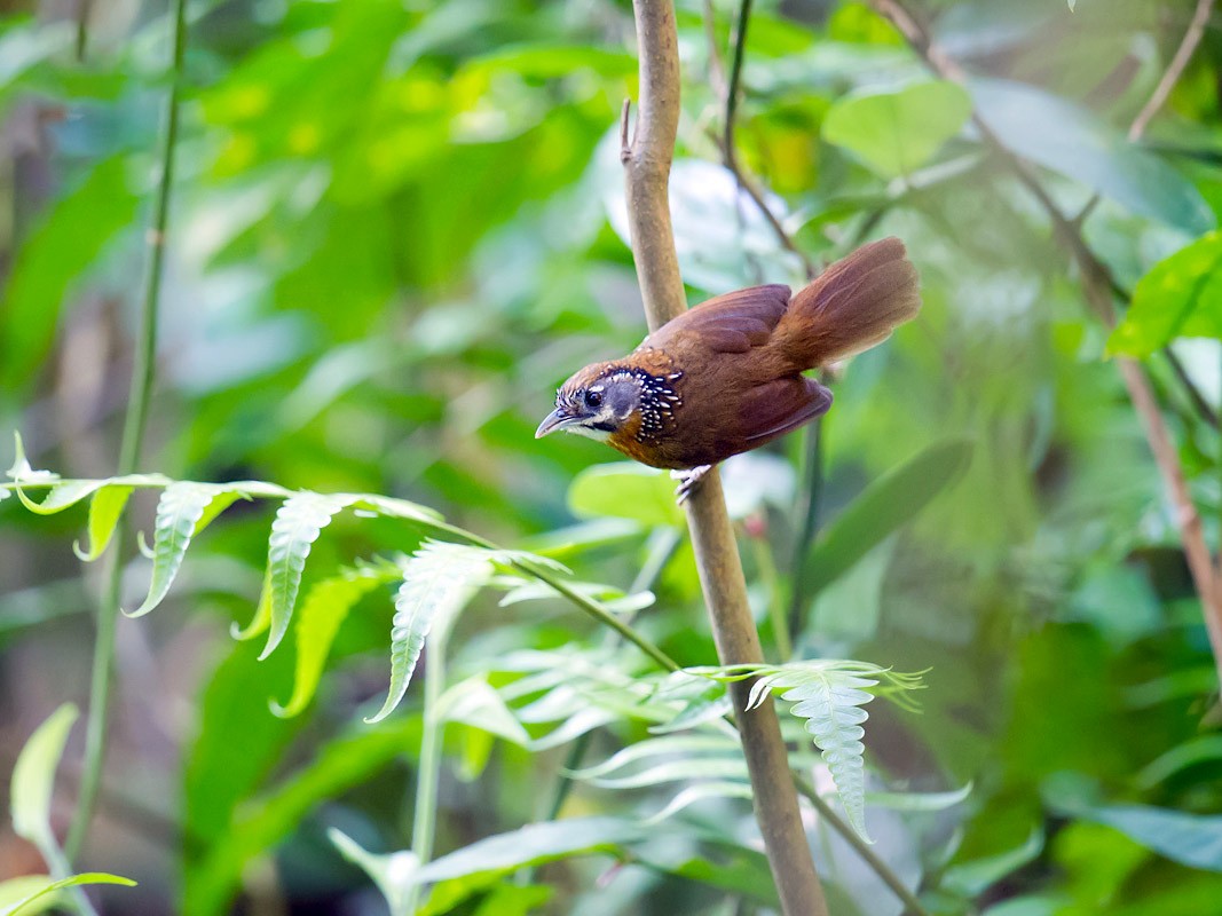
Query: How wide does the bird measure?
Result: 54 mm
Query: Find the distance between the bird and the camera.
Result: 537 mm
